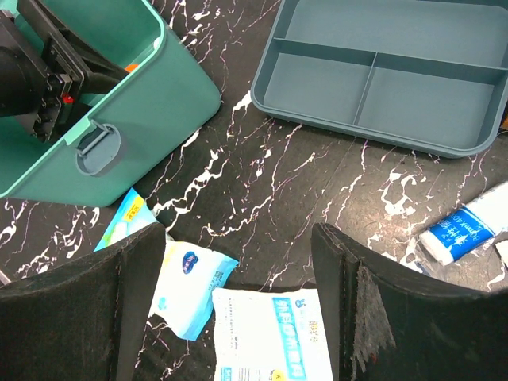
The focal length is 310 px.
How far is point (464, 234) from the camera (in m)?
0.23
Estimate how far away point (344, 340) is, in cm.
10.0
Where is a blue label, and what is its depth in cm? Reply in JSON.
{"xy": [461, 232], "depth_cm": 23.7}
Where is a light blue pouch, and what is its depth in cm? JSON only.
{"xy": [193, 270], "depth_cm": 30.9}
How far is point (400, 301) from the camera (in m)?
0.06
